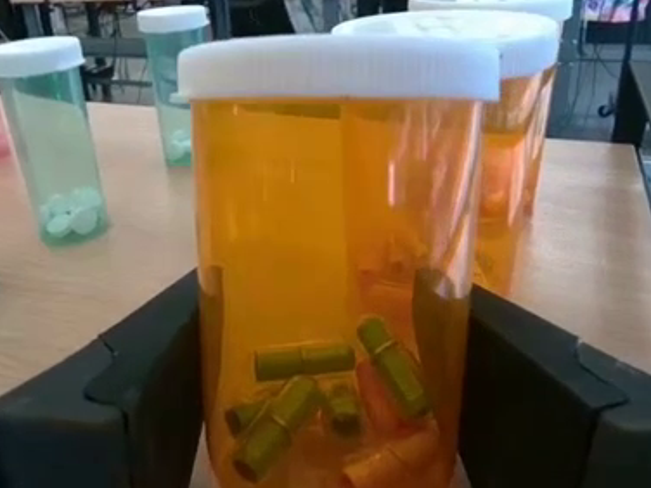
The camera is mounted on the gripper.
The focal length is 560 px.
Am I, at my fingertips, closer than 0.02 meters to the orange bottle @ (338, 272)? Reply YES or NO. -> NO
